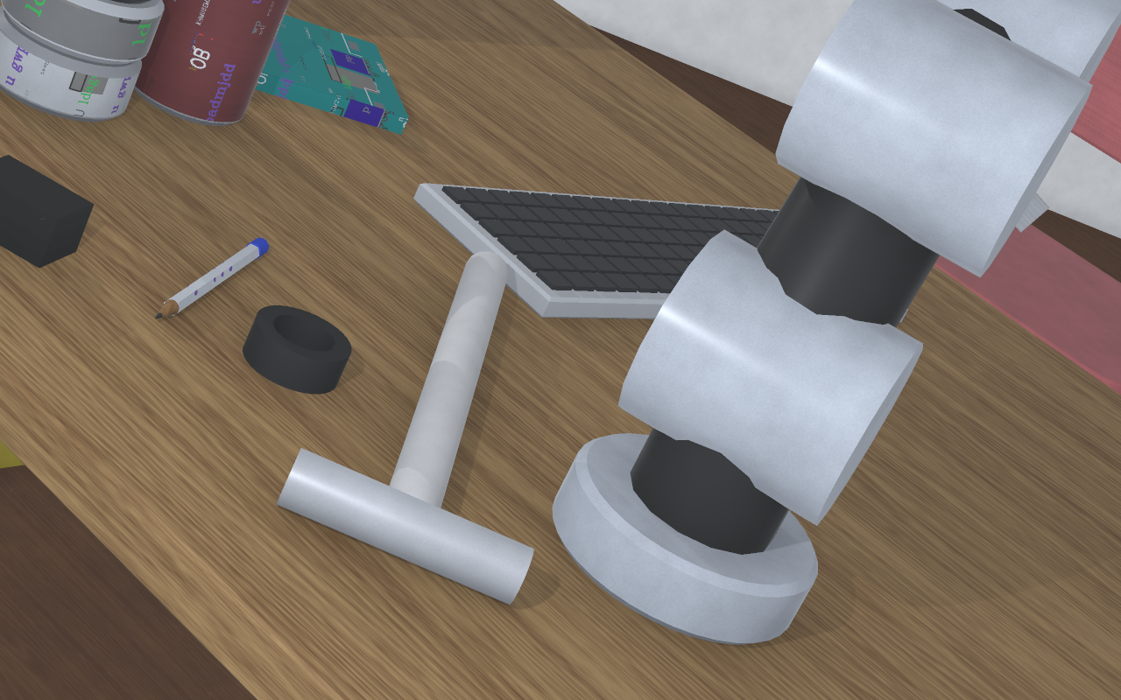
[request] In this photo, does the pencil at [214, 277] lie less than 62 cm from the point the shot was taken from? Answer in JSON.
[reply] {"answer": false}
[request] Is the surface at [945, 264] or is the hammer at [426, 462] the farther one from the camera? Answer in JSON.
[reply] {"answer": "surface at [945, 264]"}
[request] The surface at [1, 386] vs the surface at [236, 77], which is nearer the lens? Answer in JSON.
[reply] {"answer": "surface at [1, 386]"}
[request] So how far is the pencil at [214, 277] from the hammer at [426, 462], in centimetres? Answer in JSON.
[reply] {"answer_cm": 18.1}
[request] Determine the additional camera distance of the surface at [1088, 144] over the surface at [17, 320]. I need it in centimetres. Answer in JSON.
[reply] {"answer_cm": 403.4}
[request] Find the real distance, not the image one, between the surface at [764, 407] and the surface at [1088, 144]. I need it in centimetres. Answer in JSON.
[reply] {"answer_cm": 424.4}
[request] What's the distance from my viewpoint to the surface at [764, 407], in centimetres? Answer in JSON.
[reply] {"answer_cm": 95.4}
